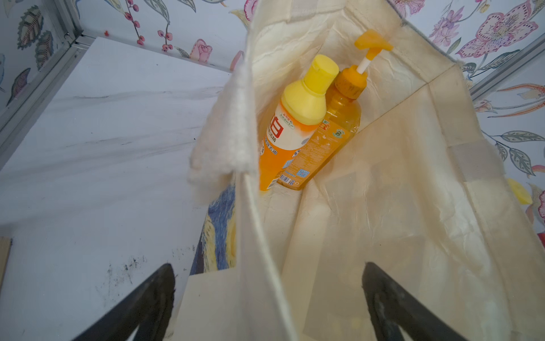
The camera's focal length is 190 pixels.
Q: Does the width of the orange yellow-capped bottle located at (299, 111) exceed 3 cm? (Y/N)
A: Y
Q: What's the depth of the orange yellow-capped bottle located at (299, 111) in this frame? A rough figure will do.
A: 20 cm
